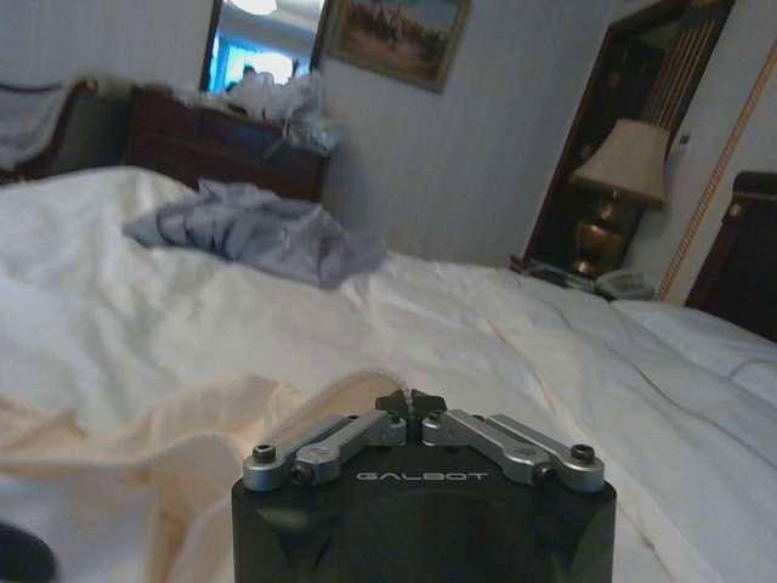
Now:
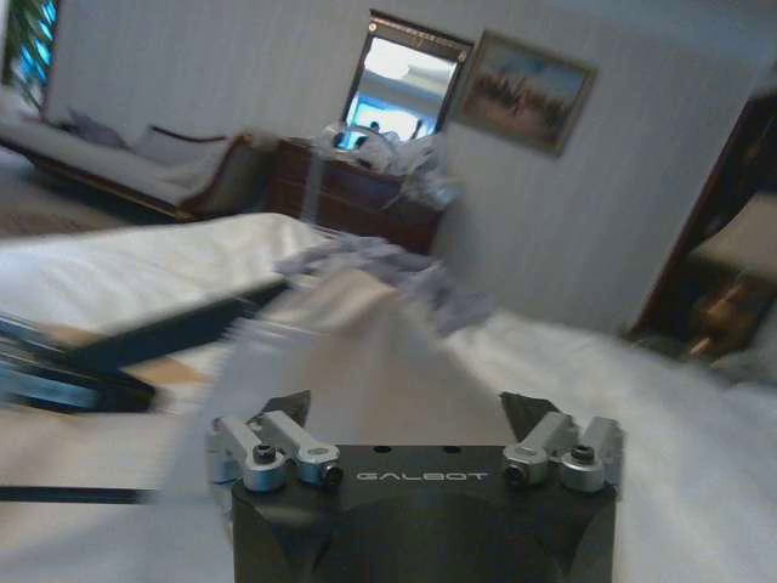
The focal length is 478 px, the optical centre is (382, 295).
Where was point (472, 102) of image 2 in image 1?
[347, 37]
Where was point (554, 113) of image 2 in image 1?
[432, 45]
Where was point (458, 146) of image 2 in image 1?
[337, 85]
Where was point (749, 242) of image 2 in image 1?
[619, 164]
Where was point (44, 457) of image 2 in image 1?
out of view
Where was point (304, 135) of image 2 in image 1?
[161, 80]
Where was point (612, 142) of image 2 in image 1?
[490, 74]
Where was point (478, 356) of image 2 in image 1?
[374, 303]
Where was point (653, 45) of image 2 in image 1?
out of view
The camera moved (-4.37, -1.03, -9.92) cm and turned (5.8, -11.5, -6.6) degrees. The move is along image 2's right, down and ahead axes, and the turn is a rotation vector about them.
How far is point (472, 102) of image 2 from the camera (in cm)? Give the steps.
Same point in image 1: (347, 37)
Lens distortion: small
Corrected for the turn = (347, 37) rotated by (-5.8, 11.5, 6.6) degrees = (469, 97)
Disparity in y = 97 - 102 = -5 px, too small to triangulate
Estimated depth ≈ 332.3 cm
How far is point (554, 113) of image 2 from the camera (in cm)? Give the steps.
Same point in image 1: (432, 45)
Lens distortion: small
Corrected for the turn = (432, 45) rotated by (-5.8, 11.5, 6.6) degrees = (554, 106)
Disparity in y = 106 - 113 = -7 px, too small to triangulate
Estimated depth ≈ 325.7 cm
